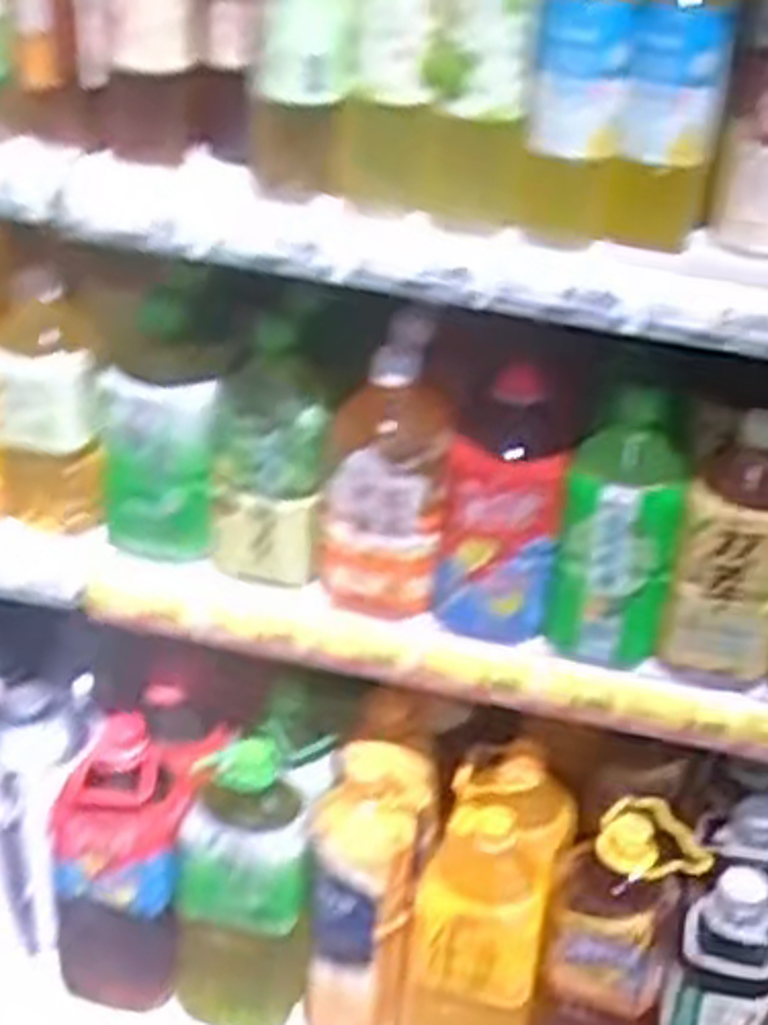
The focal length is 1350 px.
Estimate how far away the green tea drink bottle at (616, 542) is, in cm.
99.5
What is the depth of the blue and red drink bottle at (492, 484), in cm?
101.1
